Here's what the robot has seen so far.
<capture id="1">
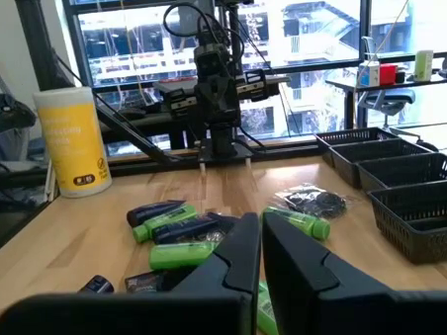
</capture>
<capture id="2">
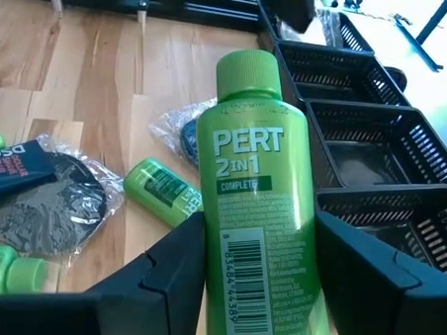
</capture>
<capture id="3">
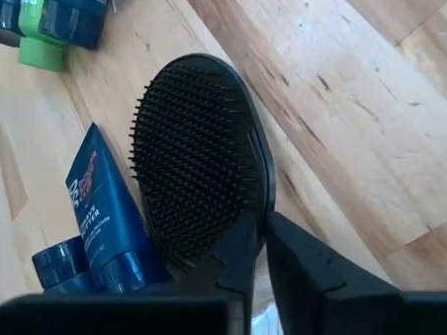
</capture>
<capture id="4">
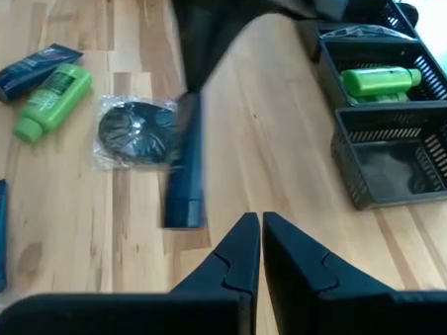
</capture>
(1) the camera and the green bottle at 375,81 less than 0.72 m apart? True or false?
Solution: true
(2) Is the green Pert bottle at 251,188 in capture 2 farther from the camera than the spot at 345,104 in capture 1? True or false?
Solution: false
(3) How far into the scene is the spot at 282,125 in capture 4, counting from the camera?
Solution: 0.39 m
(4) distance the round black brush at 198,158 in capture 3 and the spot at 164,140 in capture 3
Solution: 0.02 m
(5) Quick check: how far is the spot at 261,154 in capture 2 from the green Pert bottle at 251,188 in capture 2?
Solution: 0.01 m
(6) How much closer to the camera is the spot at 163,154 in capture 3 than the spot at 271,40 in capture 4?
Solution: 0.32 m
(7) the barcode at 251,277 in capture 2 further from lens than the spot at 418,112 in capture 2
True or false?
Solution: false
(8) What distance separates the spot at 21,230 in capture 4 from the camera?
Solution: 0.28 m
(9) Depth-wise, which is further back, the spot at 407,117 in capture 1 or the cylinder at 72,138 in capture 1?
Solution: the spot at 407,117 in capture 1
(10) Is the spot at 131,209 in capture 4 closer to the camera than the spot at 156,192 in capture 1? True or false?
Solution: true
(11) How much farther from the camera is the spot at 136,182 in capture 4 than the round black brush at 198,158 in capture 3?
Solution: 0.19 m
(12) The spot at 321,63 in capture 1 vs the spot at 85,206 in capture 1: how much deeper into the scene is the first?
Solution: 2.84 m
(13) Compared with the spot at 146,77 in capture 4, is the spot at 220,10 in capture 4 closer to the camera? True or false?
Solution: true
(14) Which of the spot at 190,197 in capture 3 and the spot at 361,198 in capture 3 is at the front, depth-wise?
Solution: the spot at 361,198 in capture 3
